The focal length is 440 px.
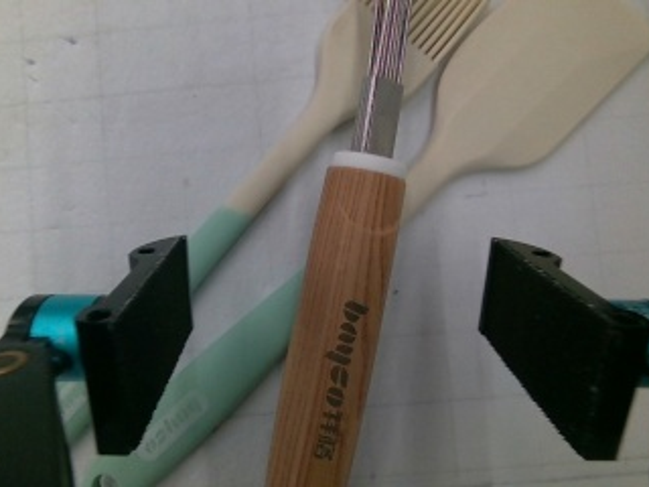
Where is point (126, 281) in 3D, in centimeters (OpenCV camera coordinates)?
(-3.5, 0.7, 7.6)

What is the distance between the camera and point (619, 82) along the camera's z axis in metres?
0.135

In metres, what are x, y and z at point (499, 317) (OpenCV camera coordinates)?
(0.036, 0.015, 0.093)

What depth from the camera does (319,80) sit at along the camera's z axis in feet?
0.420

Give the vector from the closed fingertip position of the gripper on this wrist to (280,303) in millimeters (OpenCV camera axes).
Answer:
(-14, 10, 12)

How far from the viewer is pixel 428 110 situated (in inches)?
5.22

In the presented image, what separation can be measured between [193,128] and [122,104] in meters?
0.023

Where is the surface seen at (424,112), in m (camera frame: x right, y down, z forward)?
(0.029, -0.039, 0.133)

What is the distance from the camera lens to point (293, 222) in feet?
0.424

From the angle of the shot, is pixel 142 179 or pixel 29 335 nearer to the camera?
pixel 29 335

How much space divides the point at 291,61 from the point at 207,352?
0.089 m

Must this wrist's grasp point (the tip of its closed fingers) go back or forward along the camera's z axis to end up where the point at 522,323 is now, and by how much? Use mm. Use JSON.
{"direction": "back", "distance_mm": 28}

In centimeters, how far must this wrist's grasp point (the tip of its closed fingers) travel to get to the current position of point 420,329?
3.5

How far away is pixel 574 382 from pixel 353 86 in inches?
3.68

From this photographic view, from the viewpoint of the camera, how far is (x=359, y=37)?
0.128 meters

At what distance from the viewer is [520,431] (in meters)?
0.130

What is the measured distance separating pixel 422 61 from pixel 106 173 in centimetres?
9.9

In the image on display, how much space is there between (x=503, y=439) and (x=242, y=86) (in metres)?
0.128

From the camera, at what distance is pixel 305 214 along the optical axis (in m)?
0.129

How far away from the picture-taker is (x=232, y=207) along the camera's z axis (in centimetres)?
12.6

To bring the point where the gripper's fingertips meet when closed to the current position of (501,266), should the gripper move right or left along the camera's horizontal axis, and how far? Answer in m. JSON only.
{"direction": "right", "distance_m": 0.034}

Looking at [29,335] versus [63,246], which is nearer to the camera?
[29,335]

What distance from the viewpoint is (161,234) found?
0.419 ft

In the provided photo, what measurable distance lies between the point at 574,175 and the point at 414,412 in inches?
3.29

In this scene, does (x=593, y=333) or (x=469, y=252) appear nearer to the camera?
(x=593, y=333)
